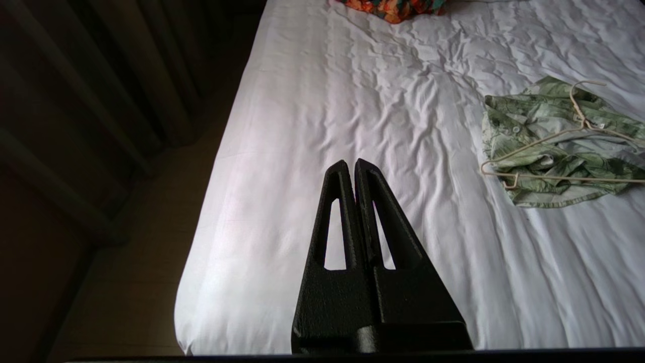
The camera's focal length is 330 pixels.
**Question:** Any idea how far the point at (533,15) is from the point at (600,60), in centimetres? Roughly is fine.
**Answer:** 25 cm

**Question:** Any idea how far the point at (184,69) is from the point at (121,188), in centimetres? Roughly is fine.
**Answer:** 56 cm

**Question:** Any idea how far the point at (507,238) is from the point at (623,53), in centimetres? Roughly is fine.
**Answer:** 68 cm

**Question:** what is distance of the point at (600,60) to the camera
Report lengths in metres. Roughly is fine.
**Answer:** 0.81 m

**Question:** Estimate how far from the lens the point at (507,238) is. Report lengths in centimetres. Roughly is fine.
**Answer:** 56 cm

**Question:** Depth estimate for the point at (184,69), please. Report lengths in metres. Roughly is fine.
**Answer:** 1.38 m

